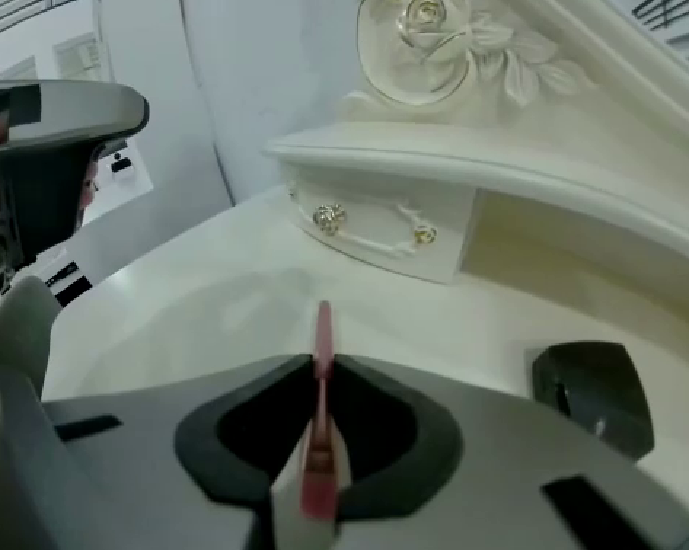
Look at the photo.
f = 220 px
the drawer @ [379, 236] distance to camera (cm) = 15.0
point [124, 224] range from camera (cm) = 46.8
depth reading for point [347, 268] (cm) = 17.3
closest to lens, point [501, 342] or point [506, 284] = point [501, 342]
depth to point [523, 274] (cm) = 15.0
